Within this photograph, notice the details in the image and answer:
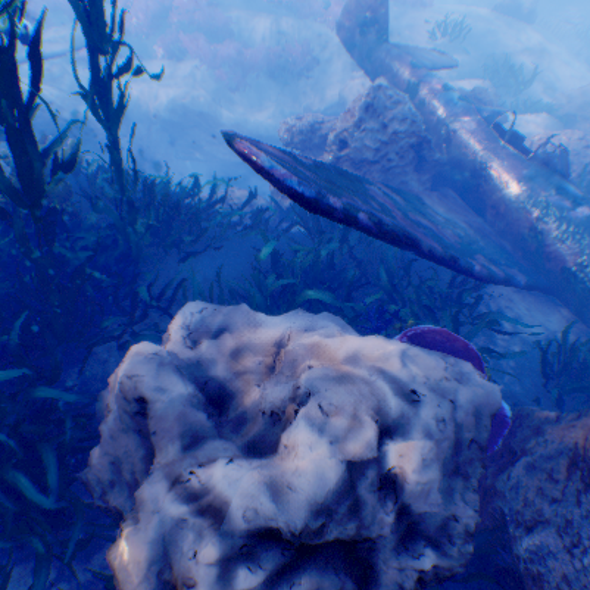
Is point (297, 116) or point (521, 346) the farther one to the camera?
point (297, 116)

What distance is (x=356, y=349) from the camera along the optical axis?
3861 mm

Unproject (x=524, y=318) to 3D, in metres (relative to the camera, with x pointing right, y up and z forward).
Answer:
(3.58, -0.39, 7.27)

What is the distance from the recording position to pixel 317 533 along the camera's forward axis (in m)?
2.64

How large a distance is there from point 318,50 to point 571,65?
10549 mm

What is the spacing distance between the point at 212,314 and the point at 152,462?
5.47ft

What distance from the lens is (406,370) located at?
3354mm

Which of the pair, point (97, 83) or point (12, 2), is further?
point (97, 83)

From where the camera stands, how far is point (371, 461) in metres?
2.85

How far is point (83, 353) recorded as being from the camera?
18.4 feet

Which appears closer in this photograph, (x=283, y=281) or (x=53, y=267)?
(x=53, y=267)

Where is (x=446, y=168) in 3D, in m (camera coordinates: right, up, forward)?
(3.05, 2.51, 9.64)

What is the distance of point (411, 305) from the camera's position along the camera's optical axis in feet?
22.0

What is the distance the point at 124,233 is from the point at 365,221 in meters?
3.20

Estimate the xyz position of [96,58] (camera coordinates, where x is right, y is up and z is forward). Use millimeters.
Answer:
(-2052, 2428, 5092)

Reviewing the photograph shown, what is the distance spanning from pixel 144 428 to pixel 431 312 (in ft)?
14.4

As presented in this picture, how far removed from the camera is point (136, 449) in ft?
11.9

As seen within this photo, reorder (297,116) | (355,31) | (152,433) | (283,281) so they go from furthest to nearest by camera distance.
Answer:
(355,31)
(297,116)
(283,281)
(152,433)

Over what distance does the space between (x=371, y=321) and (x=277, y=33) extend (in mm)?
16251

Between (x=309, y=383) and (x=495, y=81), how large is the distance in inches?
710

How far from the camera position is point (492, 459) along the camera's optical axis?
5.00 metres

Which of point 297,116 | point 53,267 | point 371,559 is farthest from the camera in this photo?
point 297,116

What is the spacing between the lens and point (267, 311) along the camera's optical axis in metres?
6.36
